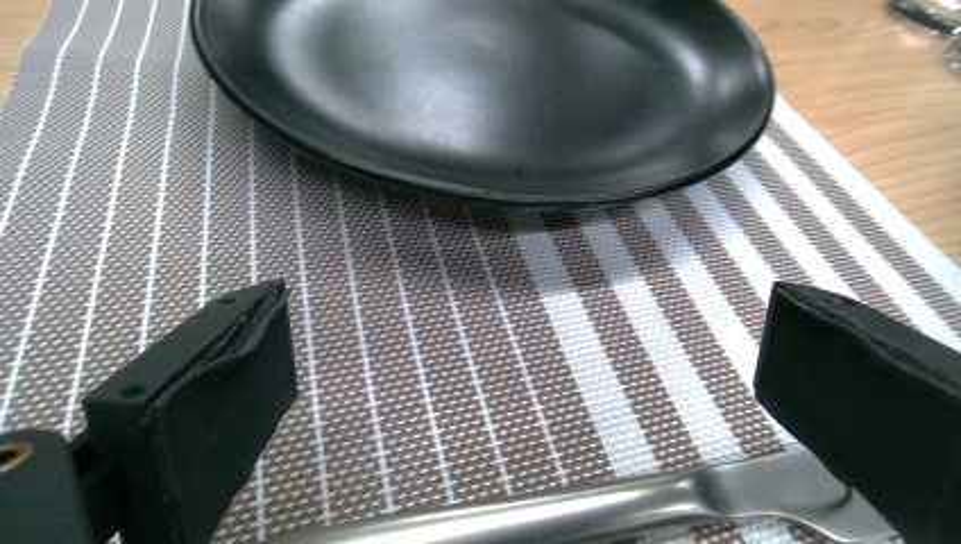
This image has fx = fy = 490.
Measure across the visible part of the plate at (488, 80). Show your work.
Actual size ≈ 17.1 cm
Edge pixels: (236, 102), (771, 102)
Size in the image = 771 - 236 = 535 px
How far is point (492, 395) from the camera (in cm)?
12.1
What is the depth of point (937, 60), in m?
0.270
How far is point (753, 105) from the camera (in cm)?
17.0
